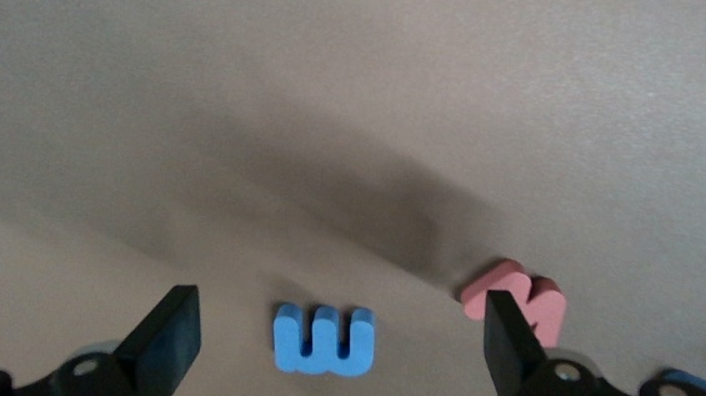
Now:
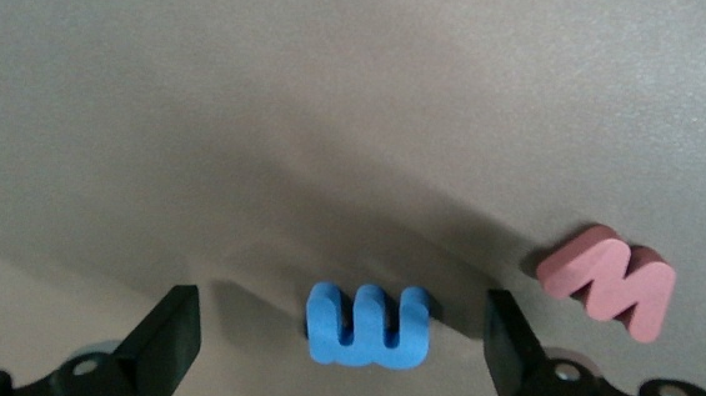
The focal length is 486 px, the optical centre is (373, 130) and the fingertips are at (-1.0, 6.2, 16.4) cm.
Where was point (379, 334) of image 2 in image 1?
[333, 347]
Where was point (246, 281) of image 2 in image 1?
[225, 284]
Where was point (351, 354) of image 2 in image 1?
[310, 364]
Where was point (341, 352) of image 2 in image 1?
[302, 362]
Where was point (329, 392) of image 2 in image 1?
out of view
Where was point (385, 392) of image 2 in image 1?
out of view
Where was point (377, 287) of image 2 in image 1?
[333, 307]
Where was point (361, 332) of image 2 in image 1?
[319, 346]
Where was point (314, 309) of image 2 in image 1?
[280, 325]
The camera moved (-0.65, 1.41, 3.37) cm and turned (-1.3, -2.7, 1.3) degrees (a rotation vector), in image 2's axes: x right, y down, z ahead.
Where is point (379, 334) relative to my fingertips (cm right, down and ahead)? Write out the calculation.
Same point in image 1: (333, 347)
Lens distortion: small
With the camera's turn undone = (333, 347) rotated by (1.3, 2.7, -1.3) degrees = (361, 334)
Disparity in x = 361 - 379 = -18 px
Pixels from centre = 361 - 373 = -12 px
Depth = (focal length × move right - pixels from centre × move ahead) / disparity = (486 × (-0.65) - (-12) × 3.37) / (-18) = (-315.9 - (-40.44)) / (-18) = -275.46 / (-18) = 15.3 cm
Right of the camera = (x - centre x) × depth / focal length = (379 - 373) × 15.3 / 486 = 0.2 cm
Down from the camera = (y - centre y) × depth / focal length = (334 - 130) × 15.3 / 486 = 6.4 cm
Offset = (right, down, depth) - fingertips = (0.2, 6.4, 15.3) - (-1.0, 6.2, 16.4) = (1.2, 0.2, -1.1) cm
Would closing now pinch that exact spot? yes
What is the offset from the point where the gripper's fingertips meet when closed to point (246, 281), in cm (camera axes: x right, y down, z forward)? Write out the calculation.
Same point in image 1: (225, 284)
Lens distortion: small
With the camera's turn undone = (225, 284) rotated by (1.3, 2.7, -1.3) degrees = (254, 273)
Disparity in x = 254 - 246 = 8 px, too small to triangulate
Depth by eye ≈ 15.3 cm
Right of the camera = (x - centre x) × depth / focal length = (246 - 373) × 15.3 / 486 = -4.0 cm
Down from the camera = (y - centre y) × depth / focal length = (281 - 130) × 15.3 / 486 = 4.8 cm
Offset = (right, down, depth) - fingertips = (-4.0, 4.8, 15.3) - (-1.0, 6.2, 16.4) = (-3.0, -1.4, -1.1) cm
Would closing now pinch that exact spot? maybe
